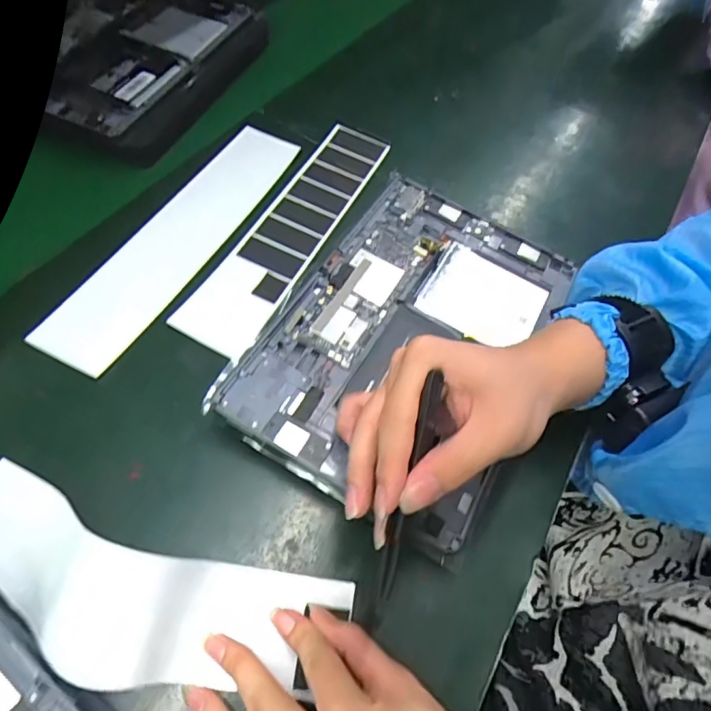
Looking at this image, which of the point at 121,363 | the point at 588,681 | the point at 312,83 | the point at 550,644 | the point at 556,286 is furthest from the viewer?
the point at 312,83

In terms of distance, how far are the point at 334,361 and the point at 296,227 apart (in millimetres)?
146

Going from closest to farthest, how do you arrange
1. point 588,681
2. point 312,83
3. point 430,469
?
point 430,469, point 588,681, point 312,83

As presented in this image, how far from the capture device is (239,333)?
360 millimetres

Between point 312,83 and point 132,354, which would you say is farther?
point 312,83

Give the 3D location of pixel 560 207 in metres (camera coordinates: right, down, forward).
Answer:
(0.208, -0.151, 0.515)

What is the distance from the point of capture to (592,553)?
289mm

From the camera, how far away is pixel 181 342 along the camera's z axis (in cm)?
34.9

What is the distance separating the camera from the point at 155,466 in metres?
0.305

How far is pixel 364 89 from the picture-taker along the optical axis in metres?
0.567

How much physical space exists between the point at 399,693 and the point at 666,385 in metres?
0.232

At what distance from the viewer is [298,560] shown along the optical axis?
29.1 cm

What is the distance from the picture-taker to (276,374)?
318mm

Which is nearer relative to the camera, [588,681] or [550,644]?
[588,681]

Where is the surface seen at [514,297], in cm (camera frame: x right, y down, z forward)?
(12.8, -4.7, 40.9)

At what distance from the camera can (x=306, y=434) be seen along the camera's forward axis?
0.301 meters

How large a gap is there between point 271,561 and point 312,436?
0.242 feet

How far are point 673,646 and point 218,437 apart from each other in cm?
25.3

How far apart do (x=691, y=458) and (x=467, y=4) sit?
70.5cm

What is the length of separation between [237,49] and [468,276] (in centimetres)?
33.0

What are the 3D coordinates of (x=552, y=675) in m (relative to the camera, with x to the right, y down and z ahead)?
(0.110, 0.179, 0.283)

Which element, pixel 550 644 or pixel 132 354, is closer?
pixel 550 644

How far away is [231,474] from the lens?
0.313m
